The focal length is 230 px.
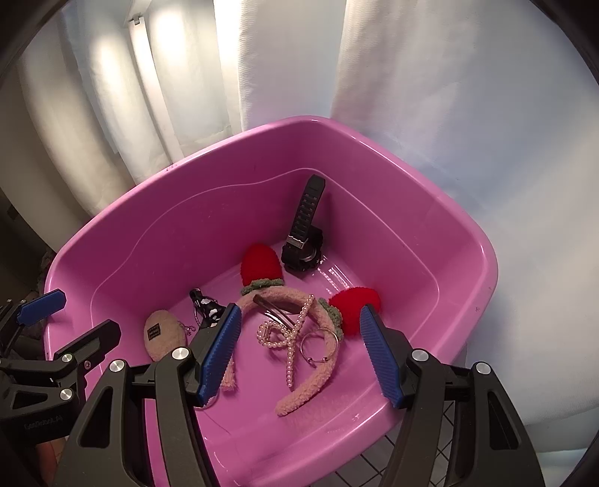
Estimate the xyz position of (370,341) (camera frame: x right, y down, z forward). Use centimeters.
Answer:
(3.3, 4.1, 10.1)

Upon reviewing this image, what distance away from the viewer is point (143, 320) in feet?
0.851

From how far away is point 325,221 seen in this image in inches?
11.38

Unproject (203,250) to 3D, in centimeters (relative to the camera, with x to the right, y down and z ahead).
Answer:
(-12.2, -0.5, 27.1)

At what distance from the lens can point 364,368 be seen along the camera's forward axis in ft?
0.801

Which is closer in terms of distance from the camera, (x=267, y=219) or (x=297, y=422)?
(x=297, y=422)

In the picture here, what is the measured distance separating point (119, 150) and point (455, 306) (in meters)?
0.526

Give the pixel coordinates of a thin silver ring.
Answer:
(318, 346)

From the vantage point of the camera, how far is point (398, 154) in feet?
0.614

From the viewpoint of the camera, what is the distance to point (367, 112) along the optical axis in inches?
7.03

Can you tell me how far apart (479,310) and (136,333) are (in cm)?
35.4

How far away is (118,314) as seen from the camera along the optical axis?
211mm

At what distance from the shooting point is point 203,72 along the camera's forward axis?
11.68 inches

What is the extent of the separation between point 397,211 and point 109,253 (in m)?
0.290

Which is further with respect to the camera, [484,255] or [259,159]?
[259,159]

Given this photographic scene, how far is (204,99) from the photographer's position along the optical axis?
0.345 meters

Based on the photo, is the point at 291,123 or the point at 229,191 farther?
the point at 229,191

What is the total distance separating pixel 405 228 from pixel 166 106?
1.427 ft
